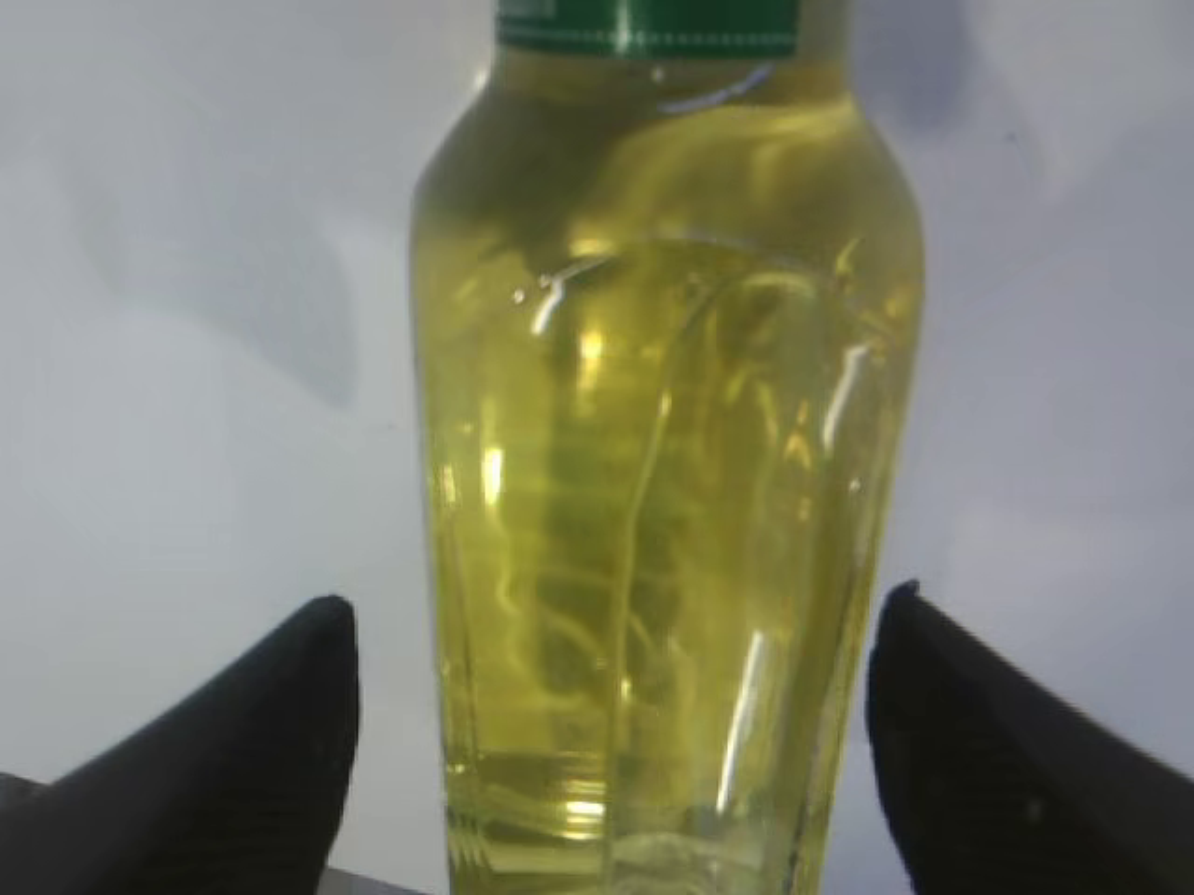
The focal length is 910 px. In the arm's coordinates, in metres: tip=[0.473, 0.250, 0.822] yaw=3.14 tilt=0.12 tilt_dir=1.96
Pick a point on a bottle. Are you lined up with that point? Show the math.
Bottle: pixel (668, 269)
Going straight down, the gripper lands at: (598, 452)
Error right in the image ~ 0.011 m
Error up in the image ~ 0.037 m
Image right, in the arm's axes = (cos(yaw), sin(yaw)) = (cos(3.14), sin(3.14)) = (-1.000, 0.002)
Image up, in the arm's axes = (-sin(yaw), cos(yaw)) = (-0.002, -1.000)
Move = error right * image right + error up * image up = 0.011 * (-1.000, 0.002) + 0.037 * (-0.002, -1.000) = (-0.011, -0.037) m
Target = tip + move = (0.473, 0.250) + (-0.011, -0.037) = (0.462, 0.213) m
Length of the move = sqrt((-0.011)**2 + (-0.037)**2) = 0.039 m
Lined up (within 0.02 m)? 0.039 >= 0.02, so no
